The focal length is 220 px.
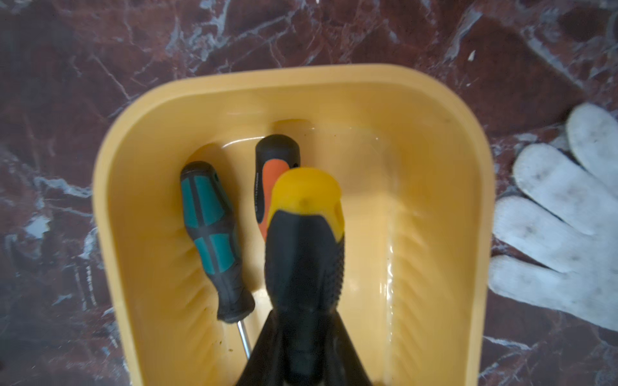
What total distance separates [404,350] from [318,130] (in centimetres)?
16.0

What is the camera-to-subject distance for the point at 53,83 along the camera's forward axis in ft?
0.481

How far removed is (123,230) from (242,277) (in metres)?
0.088

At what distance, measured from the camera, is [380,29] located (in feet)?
0.446

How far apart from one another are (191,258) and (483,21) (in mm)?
233

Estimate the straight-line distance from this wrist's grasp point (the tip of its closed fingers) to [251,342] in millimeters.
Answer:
108

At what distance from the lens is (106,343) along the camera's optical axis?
0.182 metres

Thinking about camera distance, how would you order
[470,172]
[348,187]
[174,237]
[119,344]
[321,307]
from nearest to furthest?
1. [321,307]
2. [470,172]
3. [174,237]
4. [348,187]
5. [119,344]

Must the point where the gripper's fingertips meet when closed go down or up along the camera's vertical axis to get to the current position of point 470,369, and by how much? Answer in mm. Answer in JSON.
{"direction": "down", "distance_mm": 25}

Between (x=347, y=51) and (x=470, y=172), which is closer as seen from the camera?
(x=470, y=172)

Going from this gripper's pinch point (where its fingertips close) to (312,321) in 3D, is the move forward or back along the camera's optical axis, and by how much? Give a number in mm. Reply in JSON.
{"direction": "back", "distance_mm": 28}

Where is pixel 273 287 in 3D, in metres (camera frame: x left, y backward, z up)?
(0.009, -0.066, -0.027)

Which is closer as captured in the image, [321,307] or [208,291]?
[321,307]

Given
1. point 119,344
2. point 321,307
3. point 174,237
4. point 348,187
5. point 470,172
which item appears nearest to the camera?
point 321,307

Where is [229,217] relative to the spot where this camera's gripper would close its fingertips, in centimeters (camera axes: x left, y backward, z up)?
(4.6, -3.9, 3.7)

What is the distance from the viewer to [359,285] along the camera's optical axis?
0.543 ft

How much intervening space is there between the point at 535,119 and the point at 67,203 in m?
0.334

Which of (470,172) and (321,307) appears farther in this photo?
(470,172)

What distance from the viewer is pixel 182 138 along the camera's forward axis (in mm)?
118

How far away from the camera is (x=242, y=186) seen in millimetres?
153

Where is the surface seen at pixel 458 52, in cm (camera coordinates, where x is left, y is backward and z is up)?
(-9.9, -13.7, 8.4)

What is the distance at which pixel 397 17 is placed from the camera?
0.442 feet

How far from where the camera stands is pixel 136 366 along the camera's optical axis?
0.343 ft

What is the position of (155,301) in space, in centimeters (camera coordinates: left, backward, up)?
(7.8, -11.5, -5.3)

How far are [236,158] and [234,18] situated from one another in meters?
0.082

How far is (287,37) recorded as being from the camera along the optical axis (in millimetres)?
138

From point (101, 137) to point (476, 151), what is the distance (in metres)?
0.220
